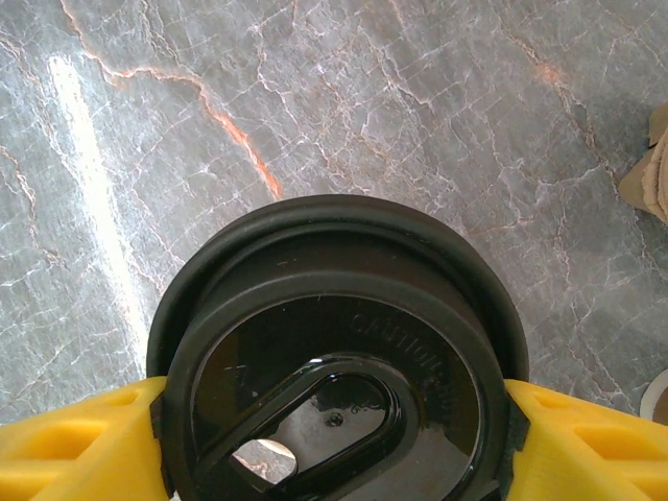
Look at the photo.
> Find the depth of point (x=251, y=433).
3.2 inches
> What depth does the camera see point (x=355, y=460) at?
3.4 inches
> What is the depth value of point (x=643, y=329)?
9.8 inches
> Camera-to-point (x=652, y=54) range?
9.3 inches
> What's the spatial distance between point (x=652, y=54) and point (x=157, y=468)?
12.2 inches
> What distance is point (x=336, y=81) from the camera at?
8.7 inches
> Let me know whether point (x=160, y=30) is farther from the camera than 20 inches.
No
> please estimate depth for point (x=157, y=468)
3.0 inches
